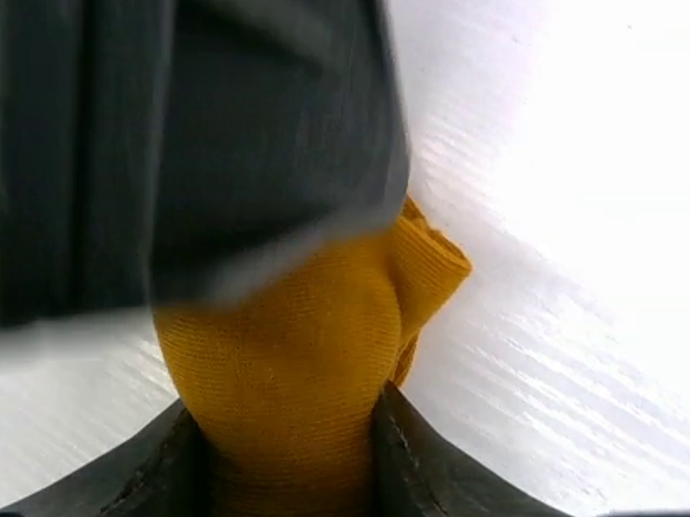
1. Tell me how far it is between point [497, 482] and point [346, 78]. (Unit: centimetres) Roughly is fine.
Point [346, 78] lies at a distance from point [497, 482] of about 6 centimetres.
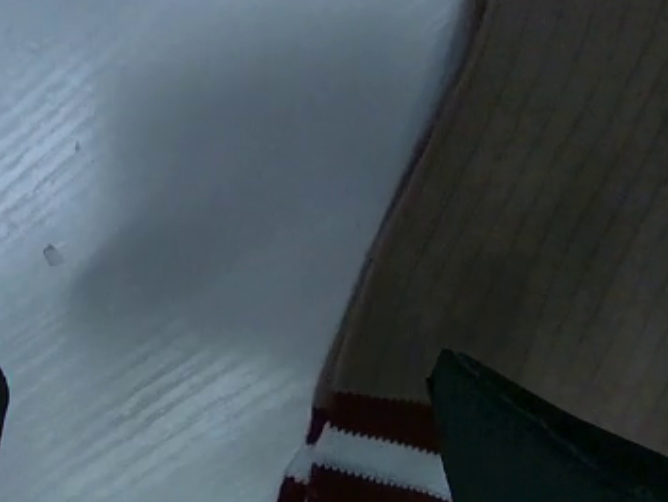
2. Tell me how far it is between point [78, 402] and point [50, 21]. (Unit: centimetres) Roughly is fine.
Point [50, 21] lies at a distance from point [78, 402] of about 9 centimetres.
